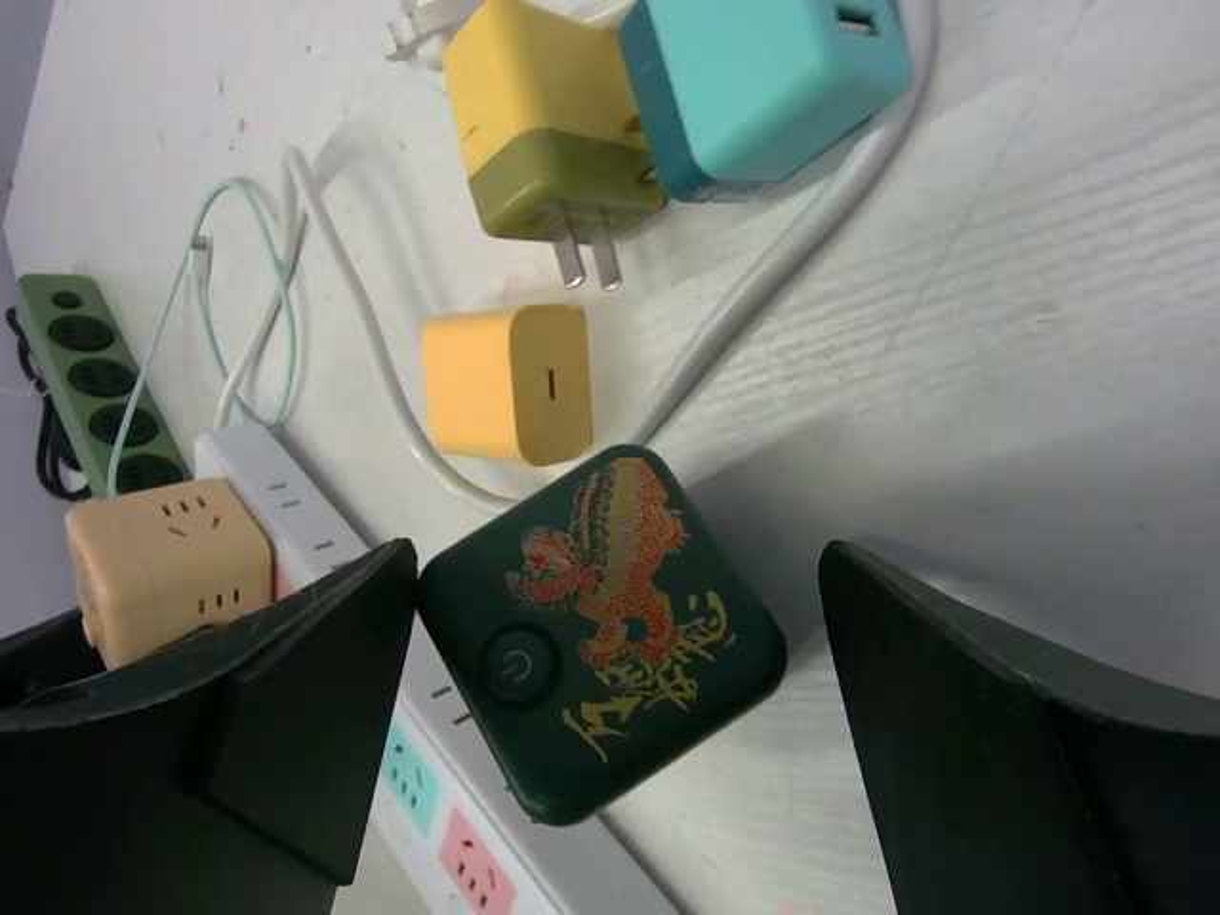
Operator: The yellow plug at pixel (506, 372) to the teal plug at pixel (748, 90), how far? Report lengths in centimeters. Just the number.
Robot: 9.0
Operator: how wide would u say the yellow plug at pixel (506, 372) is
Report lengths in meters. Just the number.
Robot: 0.047
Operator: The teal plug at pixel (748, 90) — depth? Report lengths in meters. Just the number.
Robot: 0.127
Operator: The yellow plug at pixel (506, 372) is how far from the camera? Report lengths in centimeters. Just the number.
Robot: 19.0
